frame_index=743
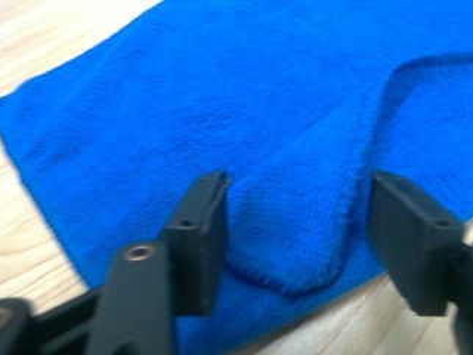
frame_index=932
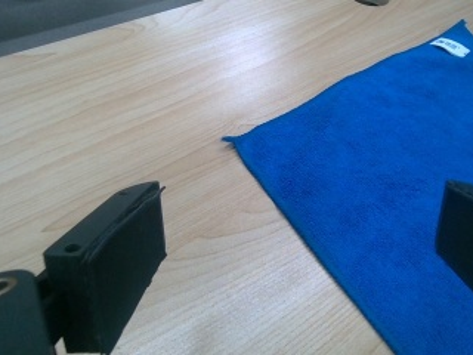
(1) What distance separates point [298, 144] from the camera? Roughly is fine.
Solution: 0.23m
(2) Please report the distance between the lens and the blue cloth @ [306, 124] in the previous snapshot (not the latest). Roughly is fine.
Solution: 0.14m
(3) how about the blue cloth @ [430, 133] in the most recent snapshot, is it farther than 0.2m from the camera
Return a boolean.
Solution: True
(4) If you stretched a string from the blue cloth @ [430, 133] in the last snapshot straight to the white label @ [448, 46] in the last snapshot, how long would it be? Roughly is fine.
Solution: 0.14m
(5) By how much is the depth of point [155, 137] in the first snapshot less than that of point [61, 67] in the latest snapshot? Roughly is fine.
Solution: 0.12m
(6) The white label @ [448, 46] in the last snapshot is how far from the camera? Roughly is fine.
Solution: 0.30m
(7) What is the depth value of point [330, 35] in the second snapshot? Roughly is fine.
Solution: 0.32m
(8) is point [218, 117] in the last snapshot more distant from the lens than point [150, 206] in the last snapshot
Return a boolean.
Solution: True
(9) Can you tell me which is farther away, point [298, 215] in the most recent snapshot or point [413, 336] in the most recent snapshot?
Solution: Point [298, 215] in the most recent snapshot
